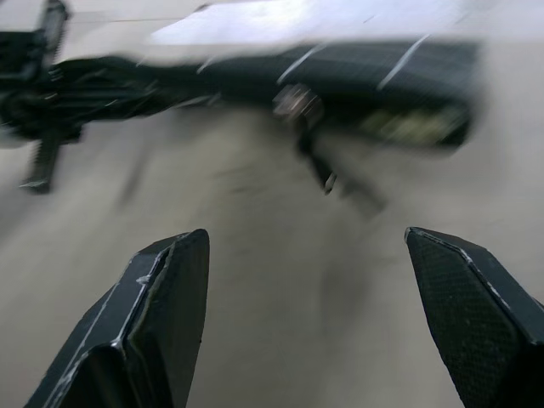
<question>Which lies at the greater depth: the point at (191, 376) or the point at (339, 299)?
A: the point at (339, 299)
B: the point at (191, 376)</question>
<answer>A</answer>
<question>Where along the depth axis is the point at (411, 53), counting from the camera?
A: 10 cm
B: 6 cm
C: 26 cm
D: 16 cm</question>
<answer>D</answer>
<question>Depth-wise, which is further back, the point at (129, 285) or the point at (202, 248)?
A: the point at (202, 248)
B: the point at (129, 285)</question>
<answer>A</answer>
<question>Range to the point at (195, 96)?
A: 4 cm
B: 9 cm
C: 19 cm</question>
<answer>C</answer>
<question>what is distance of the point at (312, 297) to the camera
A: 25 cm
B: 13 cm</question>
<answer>B</answer>
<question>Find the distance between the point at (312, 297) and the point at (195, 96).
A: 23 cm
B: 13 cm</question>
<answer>B</answer>
